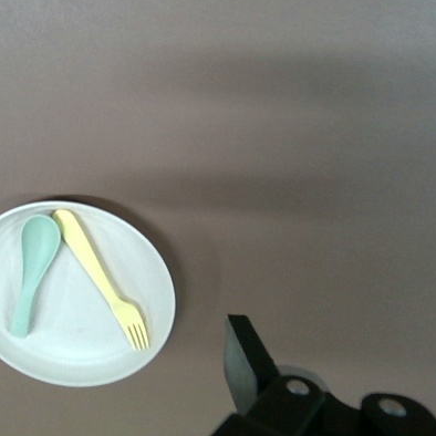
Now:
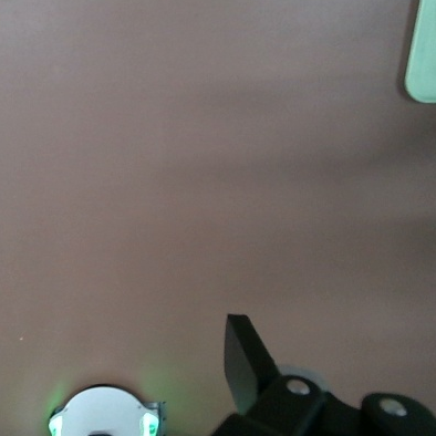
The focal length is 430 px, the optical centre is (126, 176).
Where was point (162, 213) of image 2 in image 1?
[312, 319]
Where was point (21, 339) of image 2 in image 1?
out of view
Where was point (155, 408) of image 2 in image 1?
out of view
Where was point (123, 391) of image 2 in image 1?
out of view
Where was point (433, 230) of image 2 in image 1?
out of view
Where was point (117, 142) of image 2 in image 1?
[263, 208]
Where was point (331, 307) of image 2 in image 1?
out of view
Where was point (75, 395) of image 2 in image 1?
out of view
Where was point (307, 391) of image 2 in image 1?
on the gripper
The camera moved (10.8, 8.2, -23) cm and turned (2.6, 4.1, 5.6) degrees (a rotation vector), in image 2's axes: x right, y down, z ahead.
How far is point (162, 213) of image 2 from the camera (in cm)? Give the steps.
Same point in image 1: (312, 319)
Lens distortion: small
With the camera's turn undone = (312, 319) rotated by (-2.6, -4.1, -5.6) degrees = (293, 319)
Shift in x = 293 - 162 = 131 px
Pixels from centre = 293 - 126 = 167 px
Depth = (focal length * move right - pixels from centre * move ahead) / shift = (430 * 10.8 - 167 * (-23)) / 131 = (4644 - (-3841)) / 131 = 8485 / 131 = 64.8 cm
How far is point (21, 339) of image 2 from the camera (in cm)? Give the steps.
Same point in image 1: out of view, so can't triangulate
Depth ~ 69.9 cm
